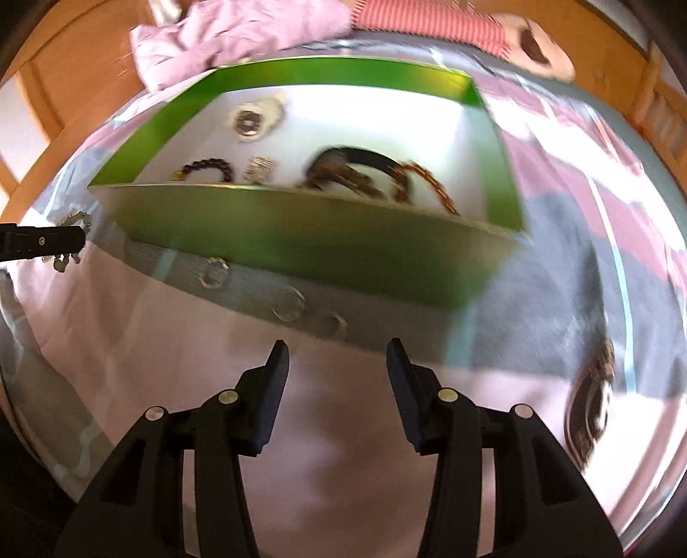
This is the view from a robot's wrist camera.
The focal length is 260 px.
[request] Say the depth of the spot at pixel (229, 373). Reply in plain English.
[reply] 13.4 cm or so.
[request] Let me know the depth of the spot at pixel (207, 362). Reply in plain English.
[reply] I'd say 13.7 cm.
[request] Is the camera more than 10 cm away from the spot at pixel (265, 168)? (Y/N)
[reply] Y.
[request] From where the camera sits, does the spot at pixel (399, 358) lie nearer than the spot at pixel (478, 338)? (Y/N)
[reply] Y.
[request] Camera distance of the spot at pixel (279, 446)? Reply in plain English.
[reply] I'd say 11.5 cm.
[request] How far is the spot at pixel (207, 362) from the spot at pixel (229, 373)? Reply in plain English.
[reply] My estimate is 1.7 cm.
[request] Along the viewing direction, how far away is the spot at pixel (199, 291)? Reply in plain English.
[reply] Looks like 15.9 cm.
